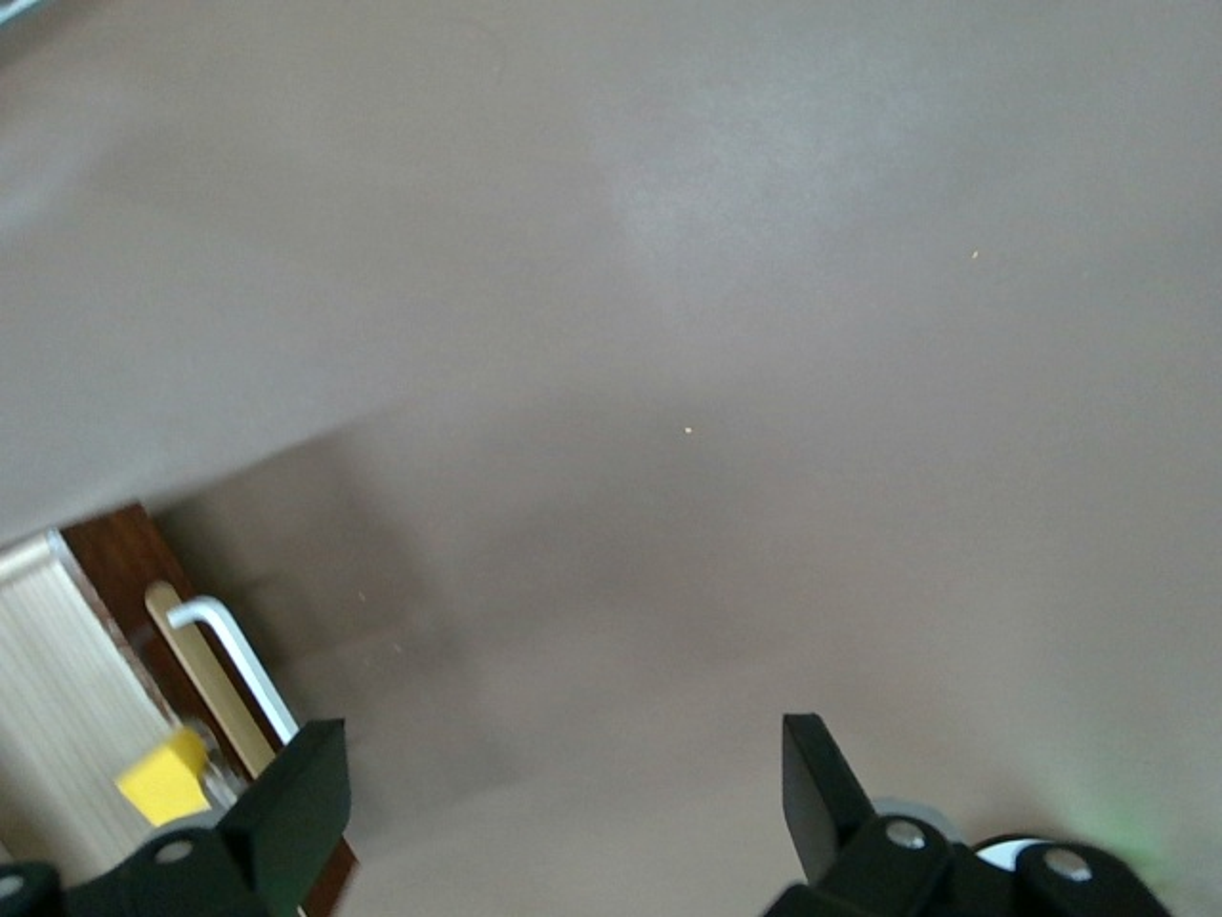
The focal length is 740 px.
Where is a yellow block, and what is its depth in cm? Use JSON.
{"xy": [163, 782], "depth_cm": 48.3}
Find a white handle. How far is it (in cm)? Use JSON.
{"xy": [201, 610], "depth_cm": 48.0}
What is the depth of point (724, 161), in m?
0.530
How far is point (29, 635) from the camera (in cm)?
51.6
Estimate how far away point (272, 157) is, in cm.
54.7
